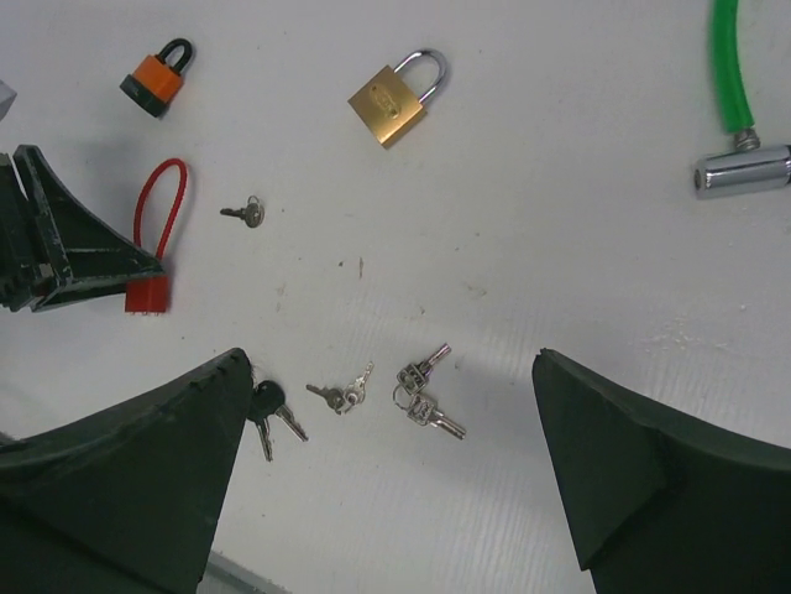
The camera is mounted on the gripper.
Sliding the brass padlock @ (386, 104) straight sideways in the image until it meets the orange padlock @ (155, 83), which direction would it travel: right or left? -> Left.
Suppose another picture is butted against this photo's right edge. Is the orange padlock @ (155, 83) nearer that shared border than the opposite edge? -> No.
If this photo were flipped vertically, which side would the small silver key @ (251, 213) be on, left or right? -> Left.
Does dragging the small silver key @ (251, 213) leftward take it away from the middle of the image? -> Yes.
